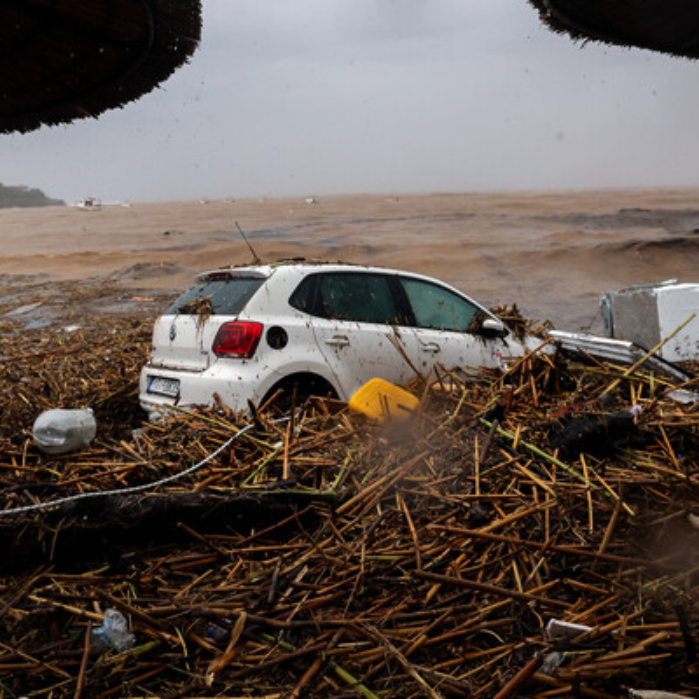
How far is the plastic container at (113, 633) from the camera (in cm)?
256.6
